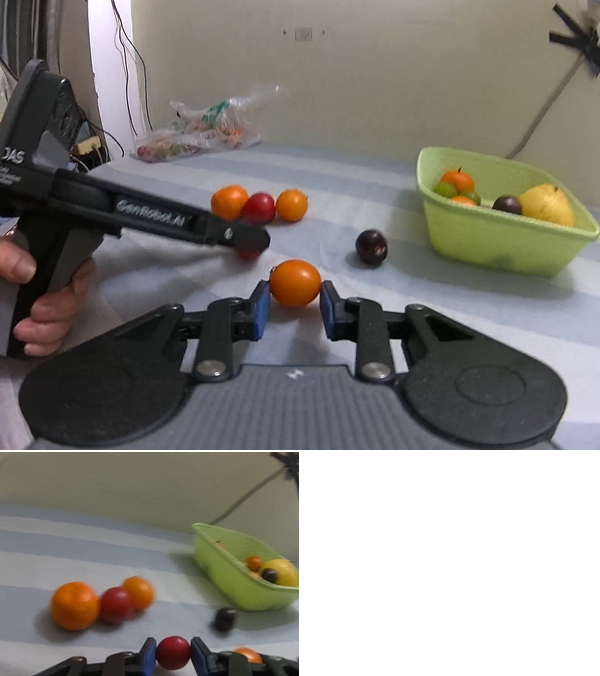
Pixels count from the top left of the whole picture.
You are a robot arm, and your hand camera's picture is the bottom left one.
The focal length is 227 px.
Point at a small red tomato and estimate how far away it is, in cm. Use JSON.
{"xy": [172, 652], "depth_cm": 13.7}
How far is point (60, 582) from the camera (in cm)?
20.0
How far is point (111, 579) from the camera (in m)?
0.234
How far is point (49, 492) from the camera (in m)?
0.322
